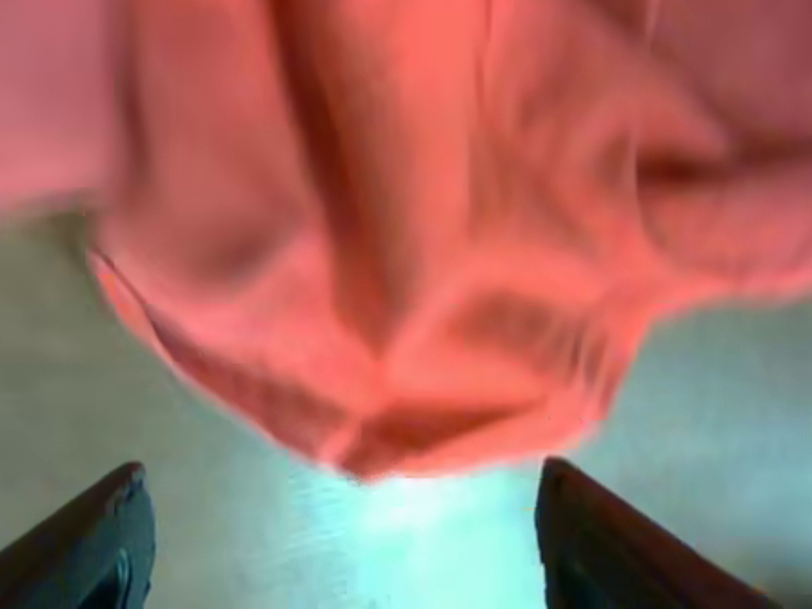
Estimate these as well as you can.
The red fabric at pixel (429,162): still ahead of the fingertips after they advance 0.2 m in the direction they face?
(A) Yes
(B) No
B
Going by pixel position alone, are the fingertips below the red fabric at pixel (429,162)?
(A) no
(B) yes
B
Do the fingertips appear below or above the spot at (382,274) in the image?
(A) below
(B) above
A
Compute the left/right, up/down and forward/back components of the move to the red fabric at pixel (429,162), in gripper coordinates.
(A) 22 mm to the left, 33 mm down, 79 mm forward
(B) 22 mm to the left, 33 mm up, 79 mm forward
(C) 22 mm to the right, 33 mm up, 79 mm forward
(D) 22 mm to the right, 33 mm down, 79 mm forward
C
